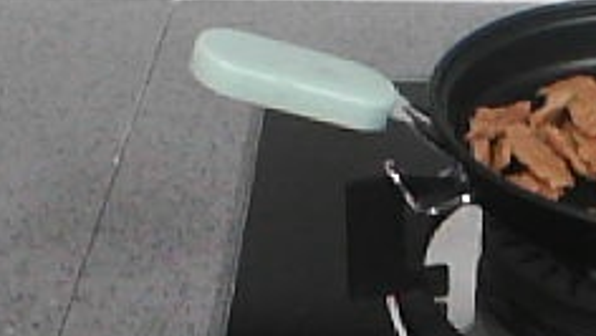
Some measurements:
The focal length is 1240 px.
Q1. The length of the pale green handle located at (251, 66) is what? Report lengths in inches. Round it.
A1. Roughly 3 inches.

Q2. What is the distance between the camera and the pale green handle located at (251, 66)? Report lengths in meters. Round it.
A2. Somewhere near 0.37 meters.

